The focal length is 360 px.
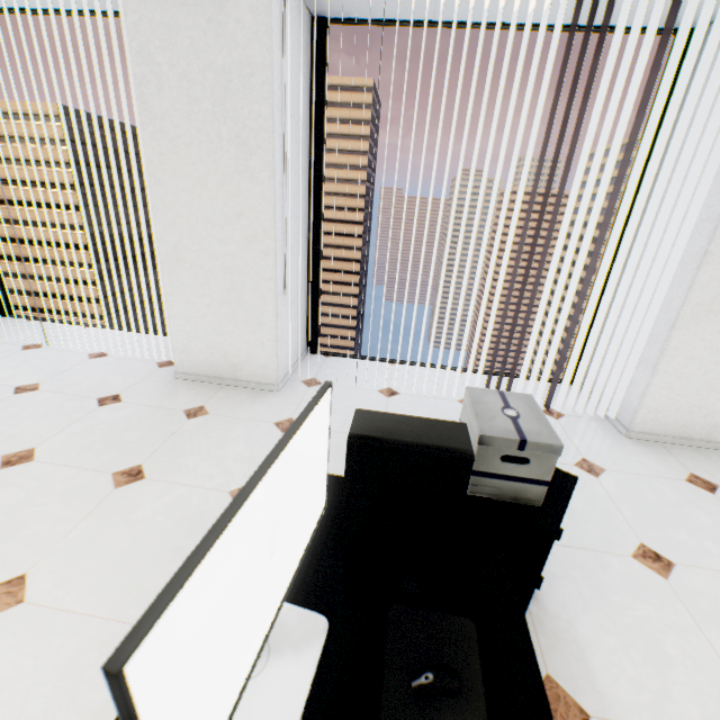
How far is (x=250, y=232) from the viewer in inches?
109

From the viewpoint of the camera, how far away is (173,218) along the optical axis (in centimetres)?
281

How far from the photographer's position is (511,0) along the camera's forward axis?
252 cm

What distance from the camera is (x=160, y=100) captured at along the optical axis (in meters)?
2.51

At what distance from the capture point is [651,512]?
224 centimetres

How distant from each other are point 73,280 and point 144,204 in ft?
66.5

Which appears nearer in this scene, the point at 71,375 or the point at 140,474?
the point at 140,474

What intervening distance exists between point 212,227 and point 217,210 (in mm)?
139

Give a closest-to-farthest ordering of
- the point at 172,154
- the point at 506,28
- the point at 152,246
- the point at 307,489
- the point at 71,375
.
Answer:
the point at 307,489 < the point at 172,154 < the point at 506,28 < the point at 71,375 < the point at 152,246

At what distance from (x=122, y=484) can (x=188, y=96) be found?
2583mm

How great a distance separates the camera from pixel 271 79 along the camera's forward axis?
2379mm

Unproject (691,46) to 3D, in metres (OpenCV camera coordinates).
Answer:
(2.51, -2.37, 2.73)

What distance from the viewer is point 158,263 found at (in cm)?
7688

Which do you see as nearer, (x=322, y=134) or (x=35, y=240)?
(x=322, y=134)

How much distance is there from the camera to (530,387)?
3750 mm

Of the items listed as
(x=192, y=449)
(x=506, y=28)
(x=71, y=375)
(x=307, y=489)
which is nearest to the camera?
(x=307, y=489)

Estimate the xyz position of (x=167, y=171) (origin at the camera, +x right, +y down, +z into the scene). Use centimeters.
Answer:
(-144, -140, 268)

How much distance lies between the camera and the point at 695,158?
261cm

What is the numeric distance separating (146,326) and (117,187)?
26.5 m

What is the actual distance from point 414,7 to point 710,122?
2275 millimetres

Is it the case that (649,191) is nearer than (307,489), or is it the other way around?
(307,489)

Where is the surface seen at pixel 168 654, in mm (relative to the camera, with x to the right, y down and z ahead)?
(-182, 280, 342)

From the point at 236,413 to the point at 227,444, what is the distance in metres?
0.41
